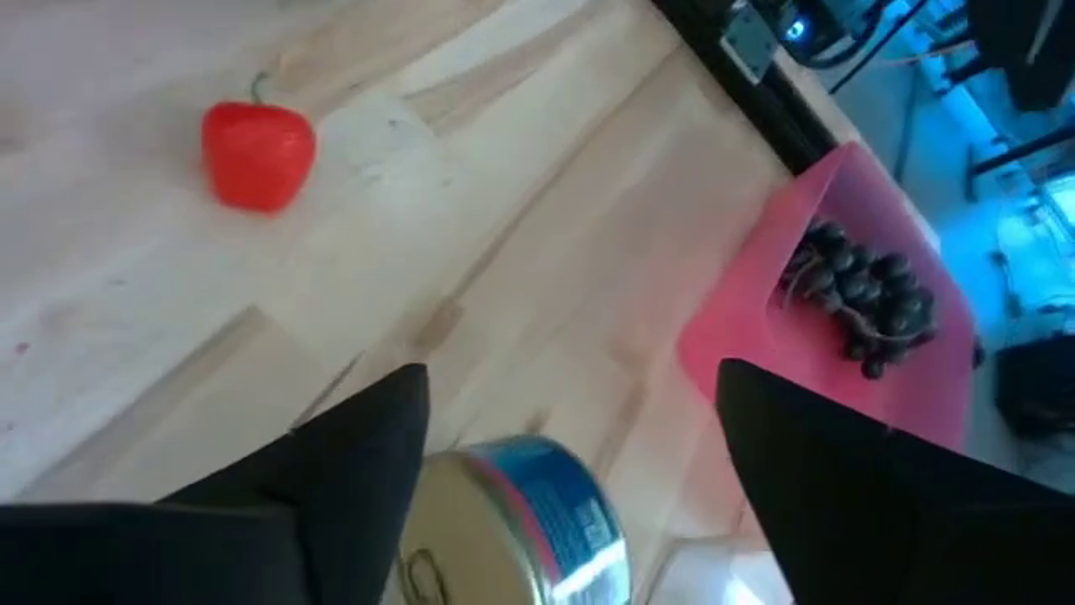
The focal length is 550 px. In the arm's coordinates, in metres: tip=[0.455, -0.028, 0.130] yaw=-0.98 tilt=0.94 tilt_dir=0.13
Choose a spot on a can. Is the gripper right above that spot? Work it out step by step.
Can: at (511, 521)
Where the gripper would land: (377, 471)
Error right in the picture ≈ 0.018 m
Error up in the picture ≈ -0.020 m
Picture right, in the arm's axes = (cos(yaw), sin(yaw)) = (cos(-0.98), sin(-0.98)) = (0.557, -0.830)
Picture up, in the arm's axes = (-sin(yaw), cos(yaw)) = (0.830, 0.557)
Move = error right × picture right + error up × picture up = 0.018 × (0.557, -0.830) + (-0.020) × (0.830, 0.557) = (-0.007, -0.026) m
New position = tip + move = (0.455, -0.028) + (-0.007, -0.026) = (0.448, -0.054) m
Distance to move = √((-0.007)² + (-0.026)²) = 0.027 m
Lined up (within 0.02 m)? 0.027 ≥ 0.02, so no
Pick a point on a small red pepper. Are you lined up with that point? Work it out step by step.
Small red pepper: at (257, 155)
Where the gripper would land: (377, 471)
Error right in the picture ≈ -0.069 m
Error up in the picture ≈ 0.104 m
Picture right, in the arm's axes = (cos(yaw), sin(yaw)) = (cos(-0.98), sin(-0.98)) = (0.557, -0.830)
Picture up, in the arm's axes = (-sin(yaw), cos(yaw)) = (0.830, 0.557)
Move = error right × picture right + error up × picture up = -0.069 × (0.557, -0.830) + 0.104 × (0.830, 0.557) = (0.048, 0.115) m
New position = tip + move = (0.455, -0.028) + (0.048, 0.115) = (0.503, 0.087) m
Distance to move = √(0.048² + 0.115²) = 0.125 m
Lined up (within 0.02 m)? 0.125 ≥ 0.02, so no
